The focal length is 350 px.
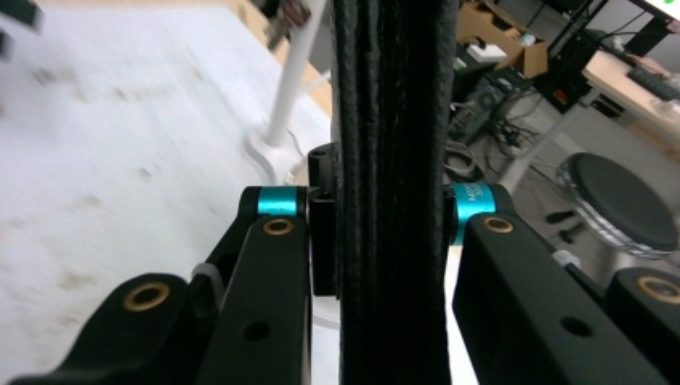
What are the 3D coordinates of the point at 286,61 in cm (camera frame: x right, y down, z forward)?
(-5.0, -12.3, 32.8)

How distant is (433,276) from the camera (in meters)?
0.07

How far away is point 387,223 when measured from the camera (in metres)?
0.07

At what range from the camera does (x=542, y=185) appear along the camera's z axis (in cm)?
177.9

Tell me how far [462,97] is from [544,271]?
1.72 metres

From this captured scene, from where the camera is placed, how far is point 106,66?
1.349 ft

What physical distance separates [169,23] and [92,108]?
8.22 inches

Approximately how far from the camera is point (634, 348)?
0.05 meters

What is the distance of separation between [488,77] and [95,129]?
5.178ft

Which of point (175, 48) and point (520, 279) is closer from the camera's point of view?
point (520, 279)

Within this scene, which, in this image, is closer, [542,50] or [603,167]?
[603,167]

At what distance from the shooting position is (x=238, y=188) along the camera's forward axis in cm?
36.5

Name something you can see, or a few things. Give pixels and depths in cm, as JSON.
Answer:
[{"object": "teal collar", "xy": [478, 202], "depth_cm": 8.8}]

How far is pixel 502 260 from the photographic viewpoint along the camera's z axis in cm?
6.5

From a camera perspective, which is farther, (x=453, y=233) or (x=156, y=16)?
(x=156, y=16)

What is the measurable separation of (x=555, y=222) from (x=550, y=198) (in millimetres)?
953

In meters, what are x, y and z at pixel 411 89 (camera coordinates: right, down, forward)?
(0.014, -0.020, 0.066)

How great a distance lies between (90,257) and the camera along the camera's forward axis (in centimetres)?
27.8
